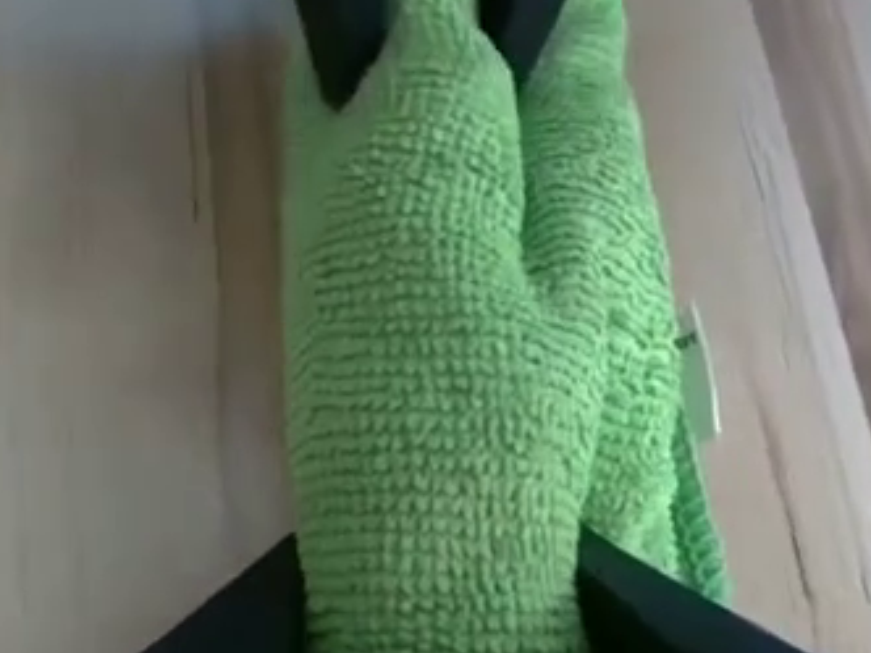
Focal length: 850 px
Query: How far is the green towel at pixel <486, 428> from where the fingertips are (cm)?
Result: Straight-line range from the fingertips to the green towel at pixel <486, 428>: 3.1 centimeters.
